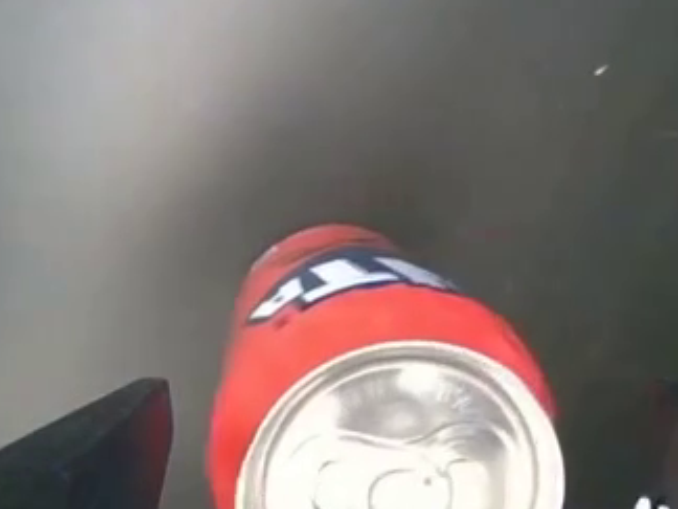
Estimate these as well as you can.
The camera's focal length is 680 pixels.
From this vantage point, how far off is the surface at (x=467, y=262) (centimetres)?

23.2 centimetres.

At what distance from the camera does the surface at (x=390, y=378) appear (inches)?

3.9 inches.

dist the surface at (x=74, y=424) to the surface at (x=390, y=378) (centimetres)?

4.4 centimetres.

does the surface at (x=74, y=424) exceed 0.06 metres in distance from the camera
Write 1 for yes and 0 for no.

1

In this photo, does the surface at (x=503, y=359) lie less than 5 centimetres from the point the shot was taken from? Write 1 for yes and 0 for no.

0

